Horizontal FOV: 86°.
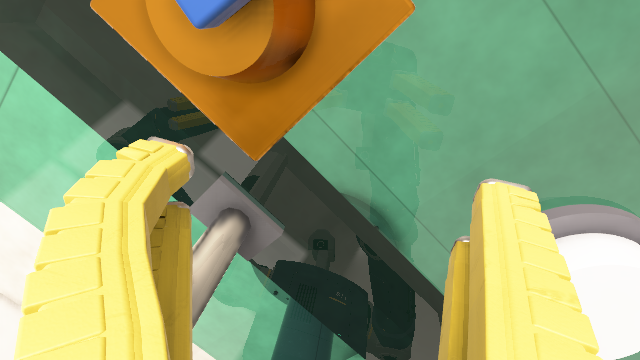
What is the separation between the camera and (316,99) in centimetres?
13.7

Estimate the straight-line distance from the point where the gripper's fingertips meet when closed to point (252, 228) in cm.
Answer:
11.9

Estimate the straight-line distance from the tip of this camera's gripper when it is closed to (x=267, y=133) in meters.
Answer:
0.040

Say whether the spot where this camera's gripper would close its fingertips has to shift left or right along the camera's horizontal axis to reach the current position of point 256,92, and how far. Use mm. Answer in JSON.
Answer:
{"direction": "left", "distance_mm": 29}

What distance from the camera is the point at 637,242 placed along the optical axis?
201 mm

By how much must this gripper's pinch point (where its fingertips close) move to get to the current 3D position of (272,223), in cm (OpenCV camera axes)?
(-3.8, 2.2, 10.3)

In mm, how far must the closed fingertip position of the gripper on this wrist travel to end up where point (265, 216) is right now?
111

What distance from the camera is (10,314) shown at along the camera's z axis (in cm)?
163.8

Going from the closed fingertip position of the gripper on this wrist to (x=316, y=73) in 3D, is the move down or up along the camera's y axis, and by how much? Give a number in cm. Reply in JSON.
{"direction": "up", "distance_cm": 5.1}

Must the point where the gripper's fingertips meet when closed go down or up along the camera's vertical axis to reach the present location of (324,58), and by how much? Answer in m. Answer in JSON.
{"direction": "up", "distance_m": 0.056}

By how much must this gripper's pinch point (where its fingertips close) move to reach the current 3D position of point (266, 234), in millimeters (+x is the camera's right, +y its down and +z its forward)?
(-43, 30, 104)

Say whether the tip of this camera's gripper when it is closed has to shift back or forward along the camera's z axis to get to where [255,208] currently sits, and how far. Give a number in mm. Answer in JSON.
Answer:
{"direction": "forward", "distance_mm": 98}

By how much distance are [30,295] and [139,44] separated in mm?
107

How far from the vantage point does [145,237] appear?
0.086 m

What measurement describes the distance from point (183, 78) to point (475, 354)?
13.8 cm

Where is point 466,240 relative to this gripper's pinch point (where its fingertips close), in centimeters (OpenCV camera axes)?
(6.1, 1.6, 0.3)

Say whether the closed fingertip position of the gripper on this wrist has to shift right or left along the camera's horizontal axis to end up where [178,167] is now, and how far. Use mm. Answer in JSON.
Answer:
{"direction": "left", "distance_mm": 54}

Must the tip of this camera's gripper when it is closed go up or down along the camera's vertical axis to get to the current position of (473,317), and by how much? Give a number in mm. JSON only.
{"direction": "down", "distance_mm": 25}

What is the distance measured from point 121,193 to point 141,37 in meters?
0.073

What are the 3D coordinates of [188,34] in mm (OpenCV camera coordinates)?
(-41, -45, 106)
